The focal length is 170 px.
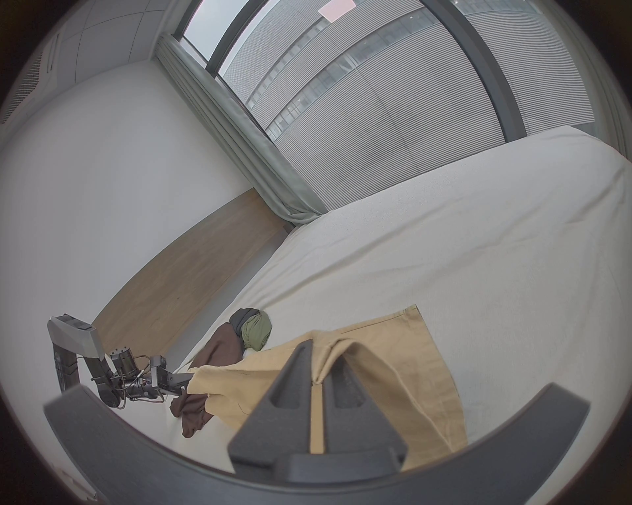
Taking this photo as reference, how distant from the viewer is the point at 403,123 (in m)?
0.729

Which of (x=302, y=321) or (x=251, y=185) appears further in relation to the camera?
(x=251, y=185)

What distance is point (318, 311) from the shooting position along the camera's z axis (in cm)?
41.9

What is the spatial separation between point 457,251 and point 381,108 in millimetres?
918

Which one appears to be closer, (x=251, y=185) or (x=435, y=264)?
(x=435, y=264)

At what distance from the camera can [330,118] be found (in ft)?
2.856

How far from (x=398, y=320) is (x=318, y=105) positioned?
1183 mm

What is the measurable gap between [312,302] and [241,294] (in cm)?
57.5

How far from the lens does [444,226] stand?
36.5cm

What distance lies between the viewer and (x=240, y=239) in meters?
1.081

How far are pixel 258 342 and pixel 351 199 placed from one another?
3.403 ft

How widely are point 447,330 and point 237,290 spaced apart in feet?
3.425

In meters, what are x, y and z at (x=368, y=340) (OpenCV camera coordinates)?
(0.094, 0.153, 0.271)

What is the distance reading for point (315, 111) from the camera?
87.6 cm

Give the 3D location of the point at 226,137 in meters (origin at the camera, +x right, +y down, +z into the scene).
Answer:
(-0.640, -0.842, 1.002)

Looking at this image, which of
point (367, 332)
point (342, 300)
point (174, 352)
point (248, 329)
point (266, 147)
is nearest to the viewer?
point (367, 332)

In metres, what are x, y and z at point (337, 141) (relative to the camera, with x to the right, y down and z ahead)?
(0.145, -0.705, 0.949)

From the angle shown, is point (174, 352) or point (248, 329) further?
point (174, 352)

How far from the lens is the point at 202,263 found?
2.907 feet

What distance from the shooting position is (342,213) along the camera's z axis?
0.969 meters

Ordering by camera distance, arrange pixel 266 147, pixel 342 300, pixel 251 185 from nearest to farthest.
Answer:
1. pixel 342 300
2. pixel 266 147
3. pixel 251 185

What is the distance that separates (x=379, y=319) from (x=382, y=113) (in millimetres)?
1039

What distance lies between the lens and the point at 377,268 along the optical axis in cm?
41.1
